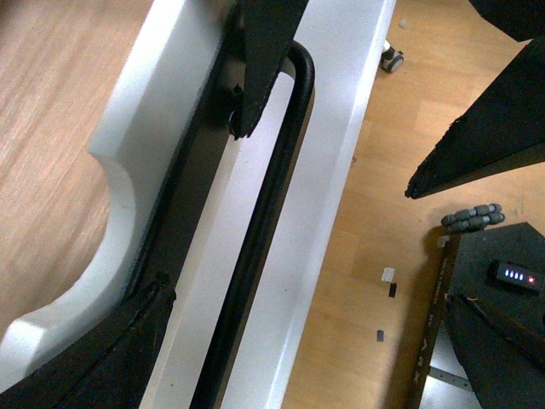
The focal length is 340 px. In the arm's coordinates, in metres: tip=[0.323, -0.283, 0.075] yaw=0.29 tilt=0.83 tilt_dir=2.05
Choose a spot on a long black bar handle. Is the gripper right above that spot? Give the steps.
Long black bar handle: pixel (255, 248)
Spot straight below the gripper: (333, 307)
Offset right in the picture ≈ -0.014 m
Offset up in the picture ≈ 0.009 m
Picture right, in the arm's axes = (cos(yaw), sin(yaw)) = (cos(0.29), sin(0.29)) = (0.958, 0.286)
Picture up, in the arm's axes = (-sin(yaw), cos(yaw)) = (-0.286, 0.958)
Move = offset right × picture right + offset up × picture up = -0.014 × (0.958, 0.286) + 0.009 × (-0.286, 0.958) = (-0.016, 0.005) m
New position = tip + move = (0.323, -0.283) + (-0.016, 0.005) = (0.307, -0.278) m
Distance to move = √((-0.016)² + 0.005²) = 0.017 m
Lined up (within 0.02 m)? 0.017 < 0.02, so yes
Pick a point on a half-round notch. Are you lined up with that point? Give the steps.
Half-round notch: pixel (119, 204)
Spot straight below the gripper: (333, 307)
Offset right in the picture ≈ -0.046 m
Offset up in the picture ≈ 0.017 m
Picture right, in the arm's axes = (cos(yaw), sin(yaw)) = (cos(0.29), sin(0.29)) = (0.958, 0.286)
Picture up, in the arm's axes = (-sin(yaw), cos(yaw)) = (-0.286, 0.958)
Move = offset right × picture right + offset up × picture up = -0.046 × (0.958, 0.286) + 0.017 × (-0.286, 0.958) = (-0.049, 0.003) m
New position = tip + move = (0.323, -0.283) + (-0.049, 0.003) = (0.274, -0.280) m
Distance to move = √((-0.049)² + 0.003²) = 0.049 m
Lined up (within 0.02 m)? 0.049 ≥ 0.02, so no
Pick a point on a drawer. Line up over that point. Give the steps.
Drawer: pixel (301, 213)
Spot straight below the gripper: (333, 307)
Offset right in the picture ≈ -0.016 m
Offset up in the picture ≈ 0.066 m
Picture right, in the arm's axes = (cos(yaw), sin(yaw)) = (cos(0.29), sin(0.29)) = (0.958, 0.286)
Picture up, in the arm's axes = (-sin(yaw), cos(yaw)) = (-0.286, 0.958)
Move = offset right × picture right + offset up × picture up = -0.016 × (0.958, 0.286) + 0.066 × (-0.286, 0.958) = (-0.034, 0.059) m
New position = tip + move = (0.323, -0.283) + (-0.034, 0.059) = (0.289, -0.224) m
Distance to move = √((-0.034)² + 0.059²) = 0.068 m
Lined up already (within 0.02 m)? 0.068 ≥ 0.02, so no
